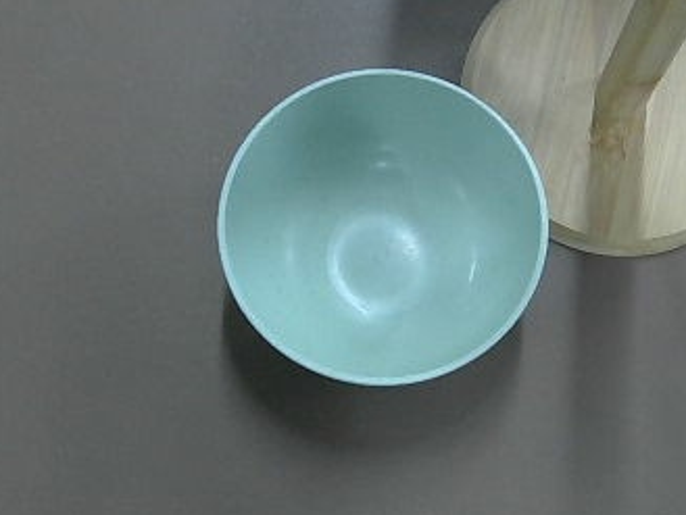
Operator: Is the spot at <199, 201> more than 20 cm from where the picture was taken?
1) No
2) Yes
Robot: 2
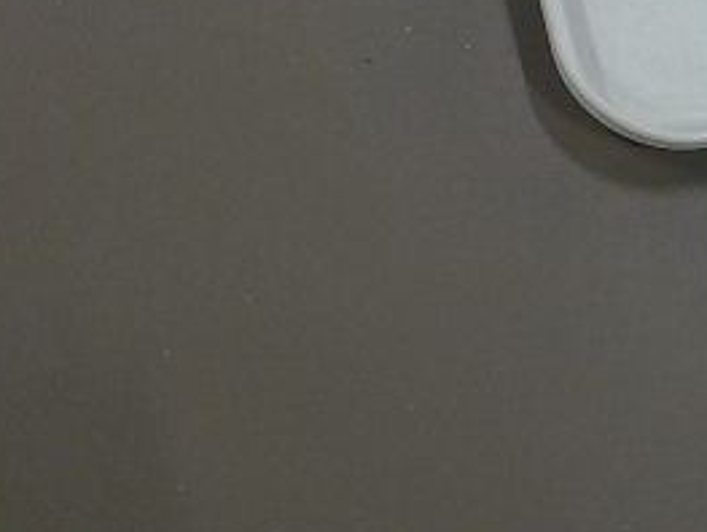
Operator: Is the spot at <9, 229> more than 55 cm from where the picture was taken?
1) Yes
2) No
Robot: 2
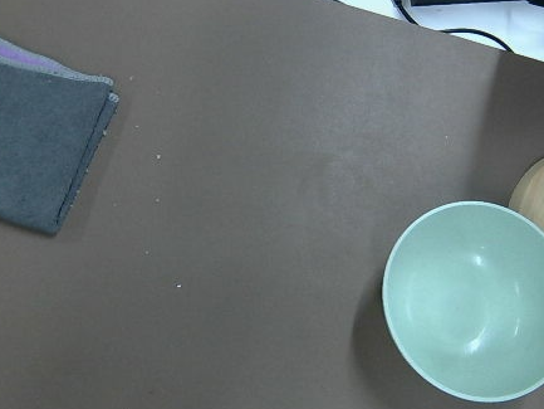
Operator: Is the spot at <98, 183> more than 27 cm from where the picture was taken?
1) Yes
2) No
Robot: 1
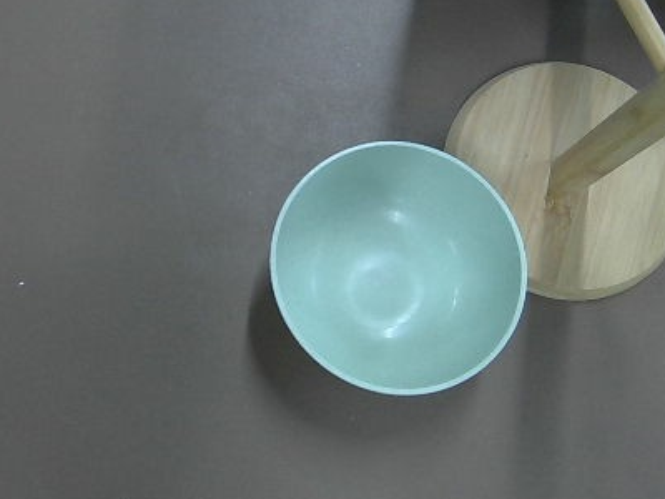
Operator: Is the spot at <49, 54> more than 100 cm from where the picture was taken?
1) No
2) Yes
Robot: 1
